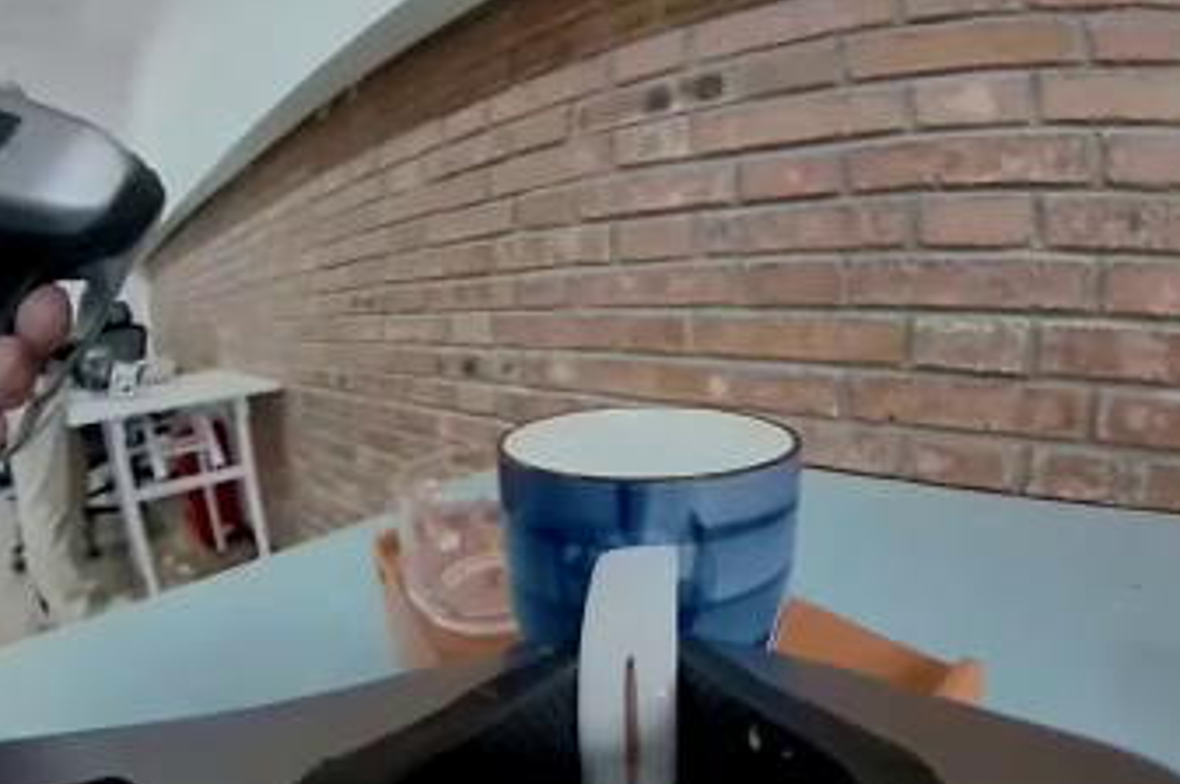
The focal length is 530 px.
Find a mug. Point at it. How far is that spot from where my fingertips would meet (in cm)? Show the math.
Where the fingertips would meet: at (598, 637), depth ≈ 10.7 cm
Mug: at (653, 523), depth ≈ 11.3 cm
Ahead = object depth - fingertip depth = 11.3 - 10.7 = 0.6 cm
Right of the fingertips ≈ 1.2 cm
Down from the fingertips ≈ -2.4 cm
Straight-line distance = √(ahead² + right² + down²) = √(0.6² + 1.2² + (-2.4)²) = 2.7 cm
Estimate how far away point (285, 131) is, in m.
1.12
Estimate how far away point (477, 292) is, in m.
0.84
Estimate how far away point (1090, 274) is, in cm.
38.0
